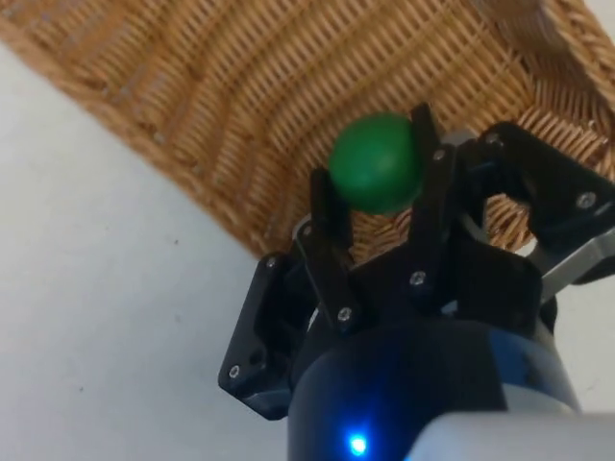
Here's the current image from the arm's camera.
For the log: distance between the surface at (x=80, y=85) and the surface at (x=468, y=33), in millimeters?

187

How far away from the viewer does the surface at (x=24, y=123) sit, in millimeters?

337

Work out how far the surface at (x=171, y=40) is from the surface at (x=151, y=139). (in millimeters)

55

